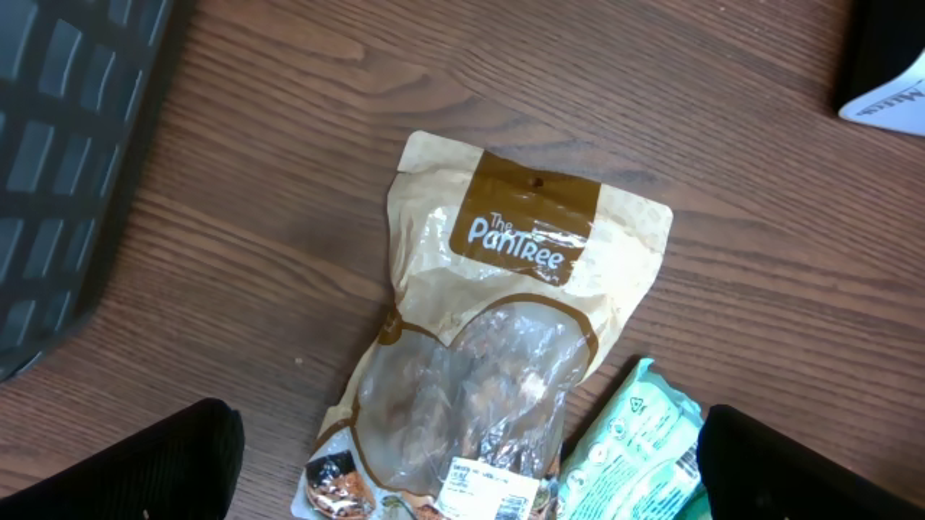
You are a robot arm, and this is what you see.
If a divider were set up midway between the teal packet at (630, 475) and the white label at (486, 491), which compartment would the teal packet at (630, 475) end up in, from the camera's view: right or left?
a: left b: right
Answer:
b: right
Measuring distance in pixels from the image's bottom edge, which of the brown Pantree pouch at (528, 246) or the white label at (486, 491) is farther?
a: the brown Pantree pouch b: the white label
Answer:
a: the brown Pantree pouch
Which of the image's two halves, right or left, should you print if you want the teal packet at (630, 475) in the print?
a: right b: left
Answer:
a: right
